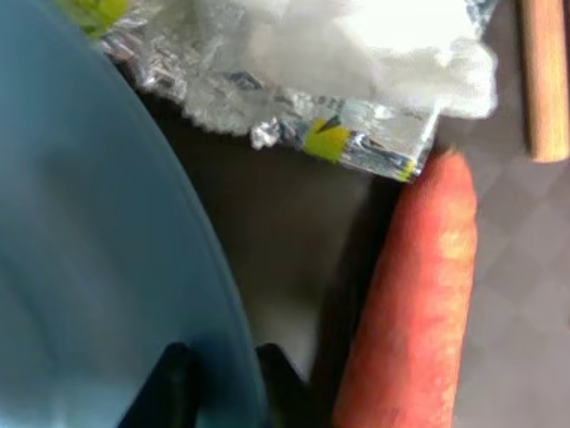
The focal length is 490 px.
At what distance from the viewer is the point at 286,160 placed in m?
0.116

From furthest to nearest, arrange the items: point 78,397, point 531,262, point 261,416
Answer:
1. point 531,262
2. point 78,397
3. point 261,416

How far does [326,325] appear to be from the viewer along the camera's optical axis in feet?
0.400

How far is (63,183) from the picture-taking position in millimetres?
95

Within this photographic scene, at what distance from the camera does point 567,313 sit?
0.135m

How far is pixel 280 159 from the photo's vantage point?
0.116m

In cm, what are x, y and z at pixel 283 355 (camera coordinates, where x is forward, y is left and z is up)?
(8.7, 0.1, -2.5)

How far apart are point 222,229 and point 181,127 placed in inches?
1.01

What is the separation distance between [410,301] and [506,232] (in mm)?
38

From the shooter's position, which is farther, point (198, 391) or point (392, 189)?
point (392, 189)

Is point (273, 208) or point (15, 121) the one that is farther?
point (273, 208)

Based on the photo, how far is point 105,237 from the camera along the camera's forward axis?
0.096 m

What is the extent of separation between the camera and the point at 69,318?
0.344 feet

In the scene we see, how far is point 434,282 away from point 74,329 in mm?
80

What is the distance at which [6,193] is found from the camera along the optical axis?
0.322ft

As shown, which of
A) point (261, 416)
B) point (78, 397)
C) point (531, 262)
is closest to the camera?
point (261, 416)

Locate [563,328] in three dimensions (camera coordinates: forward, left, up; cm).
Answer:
(13.5, -7.1, -2.9)

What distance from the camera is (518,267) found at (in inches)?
5.16

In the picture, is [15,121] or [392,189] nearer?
[15,121]

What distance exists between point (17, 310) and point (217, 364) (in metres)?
0.055

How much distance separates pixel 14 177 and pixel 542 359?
137 mm

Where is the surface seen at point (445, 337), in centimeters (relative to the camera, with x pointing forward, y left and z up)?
(10.9, -3.3, -2.6)

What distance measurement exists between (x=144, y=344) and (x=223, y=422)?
0.025m
